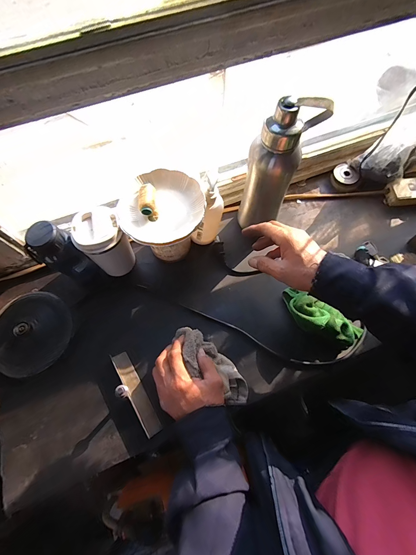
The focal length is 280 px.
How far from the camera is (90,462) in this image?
0.430 meters

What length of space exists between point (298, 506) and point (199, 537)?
11.9 cm

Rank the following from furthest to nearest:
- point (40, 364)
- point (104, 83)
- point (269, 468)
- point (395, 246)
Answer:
point (395, 246) > point (40, 364) > point (269, 468) > point (104, 83)

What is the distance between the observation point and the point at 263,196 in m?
0.485

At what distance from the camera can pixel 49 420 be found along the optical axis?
1.487ft

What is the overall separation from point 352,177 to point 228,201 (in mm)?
282

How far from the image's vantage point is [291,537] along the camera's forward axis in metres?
0.247

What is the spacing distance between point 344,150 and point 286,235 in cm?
38.6

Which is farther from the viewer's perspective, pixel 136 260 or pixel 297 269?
pixel 136 260

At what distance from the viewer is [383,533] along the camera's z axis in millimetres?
219

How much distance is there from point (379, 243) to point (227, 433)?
0.489m

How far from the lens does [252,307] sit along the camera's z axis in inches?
20.96

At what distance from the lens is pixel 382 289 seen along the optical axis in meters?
0.316

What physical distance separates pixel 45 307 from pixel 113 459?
0.913 ft

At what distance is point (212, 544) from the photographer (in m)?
0.303

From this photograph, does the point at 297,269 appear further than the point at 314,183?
No

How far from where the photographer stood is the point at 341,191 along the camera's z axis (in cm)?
63.4

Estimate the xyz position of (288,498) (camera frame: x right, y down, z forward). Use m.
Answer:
(0.086, 0.234, 0.295)

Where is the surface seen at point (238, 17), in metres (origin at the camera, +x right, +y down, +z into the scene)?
(0.033, -0.282, 0.302)

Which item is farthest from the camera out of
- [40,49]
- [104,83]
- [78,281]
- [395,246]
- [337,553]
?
[395,246]

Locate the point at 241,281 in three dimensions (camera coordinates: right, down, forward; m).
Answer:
(0.066, 0.008, 0.554)

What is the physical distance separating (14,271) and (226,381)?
0.445m

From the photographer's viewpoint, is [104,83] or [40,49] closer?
[40,49]
